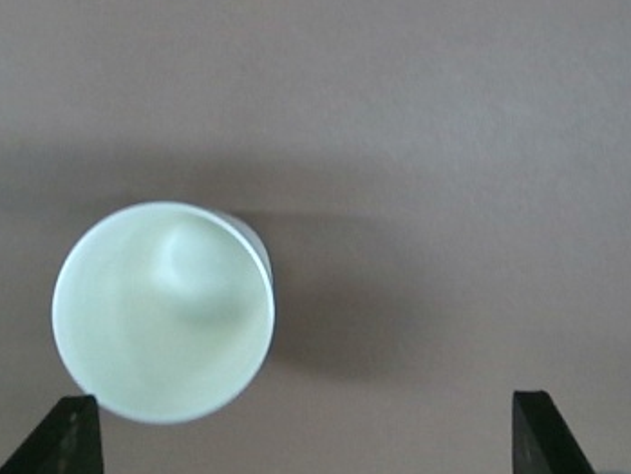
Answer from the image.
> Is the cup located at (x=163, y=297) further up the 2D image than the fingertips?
yes
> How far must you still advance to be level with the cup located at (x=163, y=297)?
15.6 centimeters
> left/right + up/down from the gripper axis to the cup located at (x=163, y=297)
left 7.4 centimeters, then down 2.7 centimeters
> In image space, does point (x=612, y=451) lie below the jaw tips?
yes
